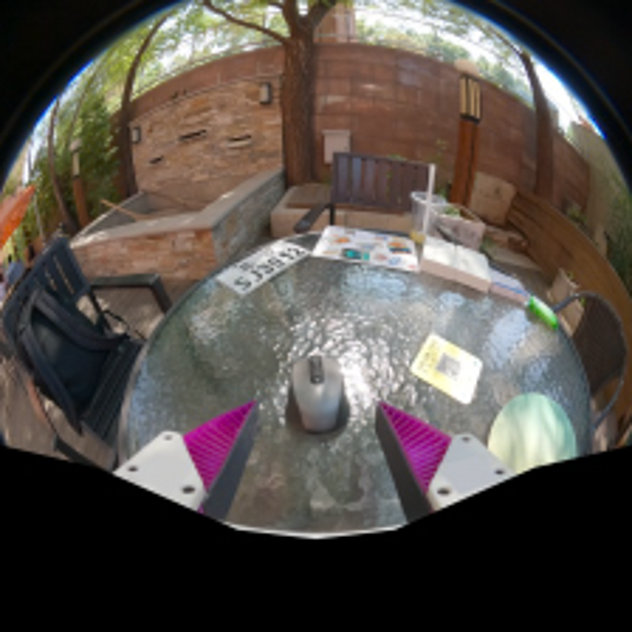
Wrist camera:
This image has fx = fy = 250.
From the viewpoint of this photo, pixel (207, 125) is 230 cm away.
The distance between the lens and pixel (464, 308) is 36 cm.
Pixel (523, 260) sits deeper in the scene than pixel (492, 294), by 175 cm.
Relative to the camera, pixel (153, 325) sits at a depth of 137 cm.
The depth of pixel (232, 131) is 238 cm.
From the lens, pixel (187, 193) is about 302 cm away.
